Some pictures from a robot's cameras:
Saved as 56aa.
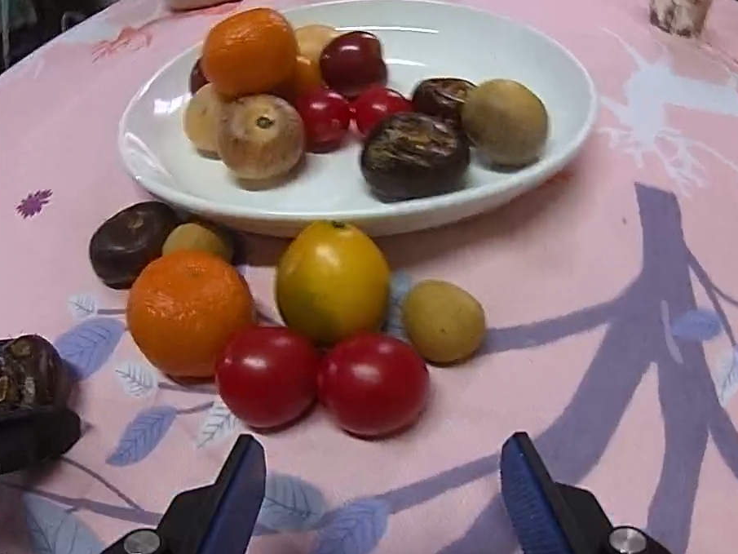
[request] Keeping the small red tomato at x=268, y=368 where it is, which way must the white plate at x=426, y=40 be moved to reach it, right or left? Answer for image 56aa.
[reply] left
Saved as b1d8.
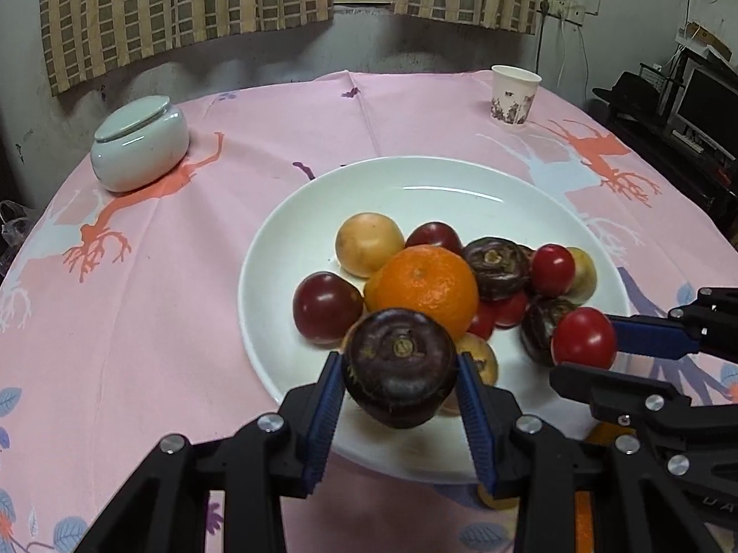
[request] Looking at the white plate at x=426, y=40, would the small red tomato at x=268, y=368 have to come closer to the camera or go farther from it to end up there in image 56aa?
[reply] farther
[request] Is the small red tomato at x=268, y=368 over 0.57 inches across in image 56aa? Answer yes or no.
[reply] yes
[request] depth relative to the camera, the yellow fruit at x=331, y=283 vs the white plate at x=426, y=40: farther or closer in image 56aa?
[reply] closer
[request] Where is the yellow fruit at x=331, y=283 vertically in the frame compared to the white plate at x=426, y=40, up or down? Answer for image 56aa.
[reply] down
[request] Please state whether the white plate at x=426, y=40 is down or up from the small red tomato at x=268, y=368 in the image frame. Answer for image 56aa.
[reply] up
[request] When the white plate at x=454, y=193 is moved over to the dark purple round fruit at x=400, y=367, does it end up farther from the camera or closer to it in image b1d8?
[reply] closer
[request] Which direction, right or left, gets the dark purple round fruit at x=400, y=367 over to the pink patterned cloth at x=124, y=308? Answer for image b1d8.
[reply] left
